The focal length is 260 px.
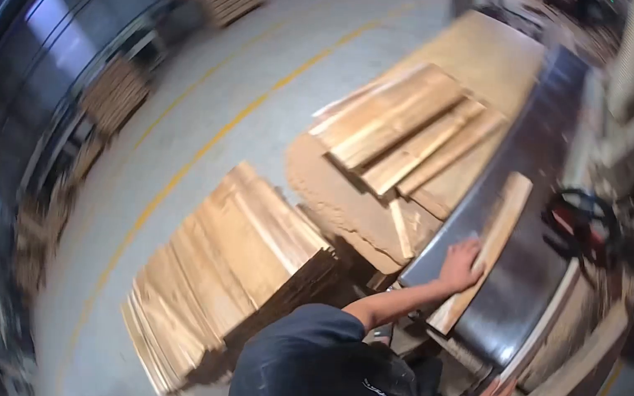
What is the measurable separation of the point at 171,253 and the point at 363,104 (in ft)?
3.209

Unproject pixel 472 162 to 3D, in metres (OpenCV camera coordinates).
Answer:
(0.498, -0.118, 0.710)

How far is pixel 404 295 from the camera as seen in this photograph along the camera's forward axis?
0.477 meters

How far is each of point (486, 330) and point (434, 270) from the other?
0.233 metres

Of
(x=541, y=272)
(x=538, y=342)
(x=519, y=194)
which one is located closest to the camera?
(x=538, y=342)

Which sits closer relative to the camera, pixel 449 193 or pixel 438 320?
pixel 438 320

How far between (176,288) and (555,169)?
1.460 m

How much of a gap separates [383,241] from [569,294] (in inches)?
24.18

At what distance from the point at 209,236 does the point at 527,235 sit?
111.6 centimetres

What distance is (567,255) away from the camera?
0.472 m

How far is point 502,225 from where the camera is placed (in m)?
0.569

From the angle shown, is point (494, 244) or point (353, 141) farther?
point (353, 141)

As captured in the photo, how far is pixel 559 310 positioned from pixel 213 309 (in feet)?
3.667

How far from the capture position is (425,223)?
689 mm

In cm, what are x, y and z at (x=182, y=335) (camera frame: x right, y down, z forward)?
(-50.7, 49.6, 74.2)

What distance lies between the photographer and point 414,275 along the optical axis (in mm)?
617

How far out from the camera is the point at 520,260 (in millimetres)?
526

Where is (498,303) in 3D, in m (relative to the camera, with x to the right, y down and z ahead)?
(0.476, 0.285, 0.509)

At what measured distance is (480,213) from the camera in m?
0.622

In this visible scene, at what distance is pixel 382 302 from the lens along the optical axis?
0.447 meters

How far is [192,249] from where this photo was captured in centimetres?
95.9

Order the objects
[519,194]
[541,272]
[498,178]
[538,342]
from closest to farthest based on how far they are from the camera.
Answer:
[538,342] < [541,272] < [519,194] < [498,178]

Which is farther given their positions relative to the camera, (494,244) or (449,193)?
(449,193)
